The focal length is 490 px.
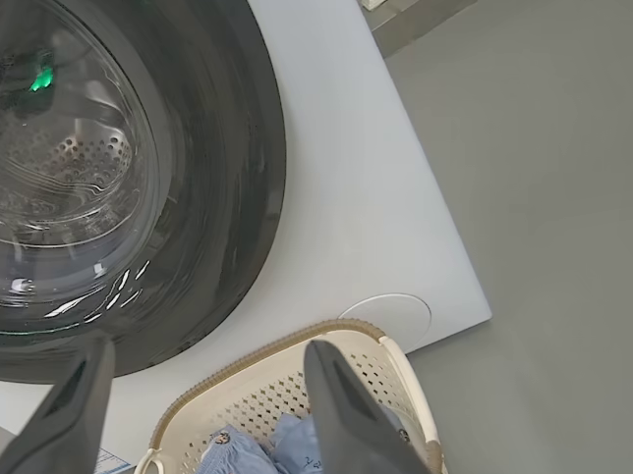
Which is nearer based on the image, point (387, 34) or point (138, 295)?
point (138, 295)

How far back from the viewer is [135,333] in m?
0.425

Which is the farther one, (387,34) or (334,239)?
(387,34)

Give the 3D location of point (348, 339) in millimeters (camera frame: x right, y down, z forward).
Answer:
(31, 103, 501)

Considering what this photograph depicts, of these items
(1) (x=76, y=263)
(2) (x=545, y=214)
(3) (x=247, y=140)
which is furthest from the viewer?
(2) (x=545, y=214)

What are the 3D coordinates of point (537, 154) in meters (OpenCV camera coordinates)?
(0.279, -0.104, 0.725)

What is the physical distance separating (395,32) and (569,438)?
85.9 cm

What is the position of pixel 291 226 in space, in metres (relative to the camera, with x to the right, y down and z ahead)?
(-0.022, -0.009, 0.434)

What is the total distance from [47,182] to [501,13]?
3.004ft

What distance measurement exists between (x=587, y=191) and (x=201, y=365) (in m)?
0.485

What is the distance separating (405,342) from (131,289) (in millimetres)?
304

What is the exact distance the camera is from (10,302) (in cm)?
41.8

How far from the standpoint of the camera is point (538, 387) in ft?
1.656

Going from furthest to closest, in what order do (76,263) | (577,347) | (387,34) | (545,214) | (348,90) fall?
1. (387,34)
2. (545,214)
3. (577,347)
4. (76,263)
5. (348,90)

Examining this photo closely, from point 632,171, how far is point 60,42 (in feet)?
2.005

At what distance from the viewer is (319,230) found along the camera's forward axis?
0.444m

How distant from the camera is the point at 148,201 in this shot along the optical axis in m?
0.402

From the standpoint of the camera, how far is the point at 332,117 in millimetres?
383

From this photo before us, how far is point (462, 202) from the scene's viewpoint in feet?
2.372

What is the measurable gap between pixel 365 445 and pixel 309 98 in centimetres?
32.2

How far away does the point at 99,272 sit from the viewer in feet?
1.409

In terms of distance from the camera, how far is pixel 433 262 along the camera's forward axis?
0.495m

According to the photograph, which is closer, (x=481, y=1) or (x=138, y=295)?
(x=138, y=295)
